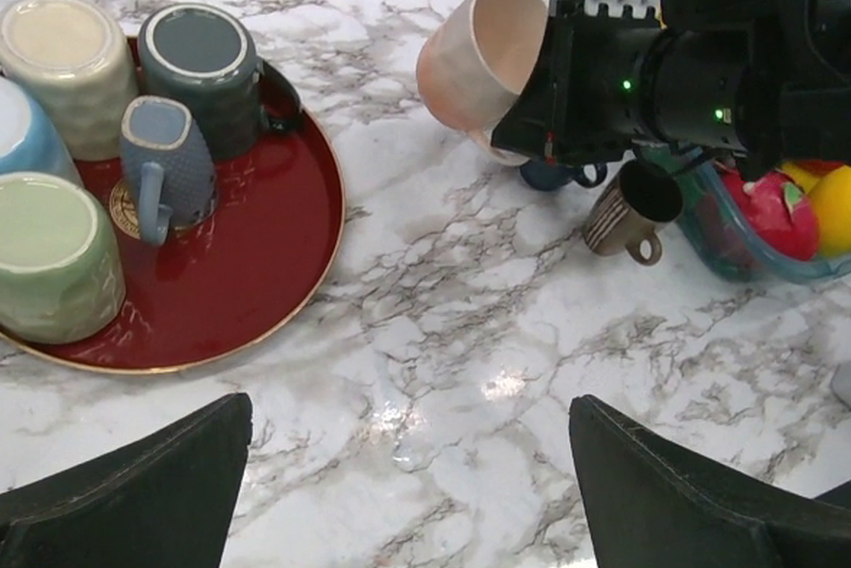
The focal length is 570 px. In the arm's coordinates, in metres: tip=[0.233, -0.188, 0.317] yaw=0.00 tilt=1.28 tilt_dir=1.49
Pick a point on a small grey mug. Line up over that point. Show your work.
Small grey mug: at (166, 164)
Where the gripper would land: (315, 514)
Offset right in the picture ≈ -0.128 m
Offset up in the picture ≈ 0.221 m
Picture right, in the arm's axes = (cos(yaw), sin(yaw)) = (cos(0.00), sin(0.00)) = (1.000, 0.000)
Picture up, in the arm's axes = (-sin(yaw), cos(yaw)) = (0.000, 1.000)
Move = offset right × picture right + offset up × picture up = -0.128 × (1.000, 0.000) + 0.221 × (0.000, 1.000) = (-0.128, 0.221) m
New position = tip + move = (0.233, -0.188) + (-0.128, 0.221) = (0.105, 0.033) m
Distance to move = √((-0.128)² + 0.221²) = 0.255 m
Lined up to begin with (within 0.02 m)? 0.255 ≥ 0.02, so no
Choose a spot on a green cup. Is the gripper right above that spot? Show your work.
Green cup: at (45, 273)
Where the gripper would land: (315, 514)
Offset right in the picture ≈ -0.176 m
Offset up in the picture ≈ 0.121 m
Picture right, in the arm's axes = (cos(yaw), sin(yaw)) = (cos(0.00), sin(0.00)) = (1.000, 0.000)
Picture up, in the arm's axes = (-sin(yaw), cos(yaw)) = (0.000, 1.000)
Move = offset right × picture right + offset up × picture up = -0.176 × (1.000, 0.000) + 0.121 × (0.000, 1.000) = (-0.176, 0.121) m
New position = tip + move = (0.233, -0.188) + (-0.176, 0.121) = (0.057, -0.067) m
Distance to move = √((-0.176)² + 0.121²) = 0.214 m
Lined up (within 0.02 m)? 0.214 ≥ 0.02, so no
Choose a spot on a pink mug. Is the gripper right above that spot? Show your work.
Pink mug: at (476, 67)
Where the gripper would land: (315, 514)
Offset right in the picture ≈ 0.073 m
Offset up in the picture ≈ 0.286 m
Picture right, in the arm's axes = (cos(yaw), sin(yaw)) = (cos(0.00), sin(0.00)) = (1.000, 0.000)
Picture up, in the arm's axes = (-sin(yaw), cos(yaw)) = (0.000, 1.000)
Move = offset right × picture right + offset up × picture up = 0.073 × (1.000, 0.000) + 0.286 × (0.000, 1.000) = (0.073, 0.286) m
New position = tip + move = (0.233, -0.188) + (0.073, 0.286) = (0.306, 0.098) m
Distance to move = √(0.073² + 0.286²) = 0.295 m
Lined up (within 0.02 m)? 0.295 ≥ 0.02, so no
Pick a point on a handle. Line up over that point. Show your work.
Handle: at (155, 216)
Where the gripper would land: (315, 514)
Offset right in the picture ≈ -0.134 m
Offset up in the picture ≈ 0.193 m
Picture right, in the arm's axes = (cos(yaw), sin(yaw)) = (cos(0.00), sin(0.00)) = (1.000, 0.000)
Picture up, in the arm's axes = (-sin(yaw), cos(yaw)) = (0.000, 1.000)
Move = offset right × picture right + offset up × picture up = -0.134 × (1.000, 0.000) + 0.193 × (0.000, 1.000) = (-0.134, 0.193) m
New position = tip + move = (0.233, -0.188) + (-0.134, 0.193) = (0.099, 0.005) m
Distance to move = √((-0.134)² + 0.193²) = 0.235 m
Lined up to begin with (within 0.02 m)? 0.235 ≥ 0.02, so no
